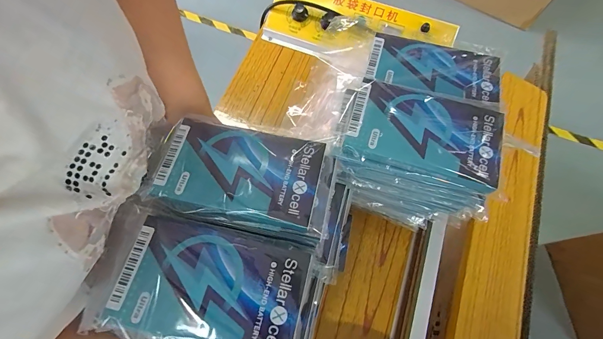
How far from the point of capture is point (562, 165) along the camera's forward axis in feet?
4.201

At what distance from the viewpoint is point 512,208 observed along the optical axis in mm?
485

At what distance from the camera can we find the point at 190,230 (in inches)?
9.16

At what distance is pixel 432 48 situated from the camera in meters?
0.316

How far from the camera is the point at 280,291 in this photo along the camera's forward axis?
214 mm

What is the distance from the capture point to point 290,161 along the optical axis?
0.829 feet

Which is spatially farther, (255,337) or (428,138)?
(428,138)

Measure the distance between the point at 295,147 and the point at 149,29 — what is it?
0.184 metres

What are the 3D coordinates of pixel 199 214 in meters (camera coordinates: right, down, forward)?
(-0.081, 0.036, 0.238)

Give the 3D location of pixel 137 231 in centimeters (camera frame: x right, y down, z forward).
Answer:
(-13.3, 5.0, 24.4)

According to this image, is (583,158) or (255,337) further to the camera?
(583,158)

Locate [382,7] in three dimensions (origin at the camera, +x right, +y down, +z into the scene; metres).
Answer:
(0.139, -0.279, 0.518)

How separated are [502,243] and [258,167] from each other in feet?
1.388

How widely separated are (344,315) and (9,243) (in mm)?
348

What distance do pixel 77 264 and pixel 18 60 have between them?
12.3 cm

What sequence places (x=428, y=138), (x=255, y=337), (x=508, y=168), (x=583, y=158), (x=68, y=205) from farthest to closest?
(x=583, y=158), (x=508, y=168), (x=428, y=138), (x=255, y=337), (x=68, y=205)

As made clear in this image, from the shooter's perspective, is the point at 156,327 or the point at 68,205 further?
the point at 156,327

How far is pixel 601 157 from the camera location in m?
1.226

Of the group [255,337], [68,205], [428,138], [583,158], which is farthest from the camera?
[583,158]

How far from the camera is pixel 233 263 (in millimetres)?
223

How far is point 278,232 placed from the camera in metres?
0.232

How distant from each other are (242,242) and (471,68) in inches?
10.99

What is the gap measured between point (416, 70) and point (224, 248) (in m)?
0.249
